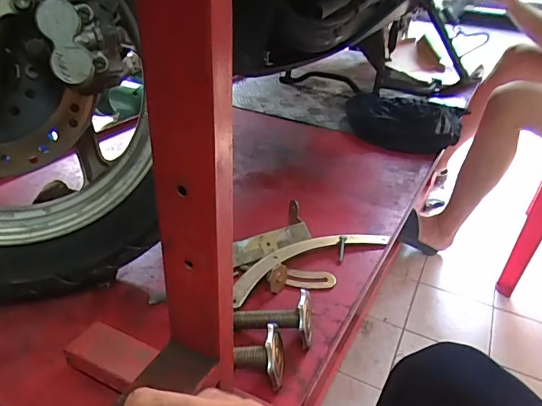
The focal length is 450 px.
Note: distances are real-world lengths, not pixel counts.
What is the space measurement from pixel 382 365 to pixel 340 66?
1033mm

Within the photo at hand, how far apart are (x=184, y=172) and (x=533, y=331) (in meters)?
1.26

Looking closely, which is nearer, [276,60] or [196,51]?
[196,51]

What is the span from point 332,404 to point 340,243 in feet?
1.68

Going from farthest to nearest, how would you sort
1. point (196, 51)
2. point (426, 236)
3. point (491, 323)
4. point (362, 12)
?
point (426, 236)
point (491, 323)
point (362, 12)
point (196, 51)

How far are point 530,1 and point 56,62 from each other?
44.33 inches

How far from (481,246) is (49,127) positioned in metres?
1.41

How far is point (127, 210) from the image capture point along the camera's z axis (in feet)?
1.53

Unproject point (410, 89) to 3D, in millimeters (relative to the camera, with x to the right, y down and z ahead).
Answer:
(377, -307, 1209)

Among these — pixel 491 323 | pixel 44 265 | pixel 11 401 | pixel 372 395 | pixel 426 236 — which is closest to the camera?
pixel 11 401

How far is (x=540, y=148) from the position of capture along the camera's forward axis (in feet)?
4.12

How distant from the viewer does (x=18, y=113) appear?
0.41m

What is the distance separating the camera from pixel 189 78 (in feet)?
0.66

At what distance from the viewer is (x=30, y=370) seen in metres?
0.41

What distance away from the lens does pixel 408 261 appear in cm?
143.0

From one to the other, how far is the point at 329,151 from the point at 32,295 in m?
0.60

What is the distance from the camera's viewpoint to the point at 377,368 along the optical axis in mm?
1049

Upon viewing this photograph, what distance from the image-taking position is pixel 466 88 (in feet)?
4.04

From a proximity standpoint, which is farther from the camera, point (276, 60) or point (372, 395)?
point (372, 395)

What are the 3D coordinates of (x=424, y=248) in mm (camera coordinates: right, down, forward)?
(489, 144, 1421)

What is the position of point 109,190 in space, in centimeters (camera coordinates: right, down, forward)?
(-16.9, -1.3, 46.7)

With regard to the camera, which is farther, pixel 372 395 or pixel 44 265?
pixel 372 395

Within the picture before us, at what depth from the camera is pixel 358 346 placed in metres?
1.09
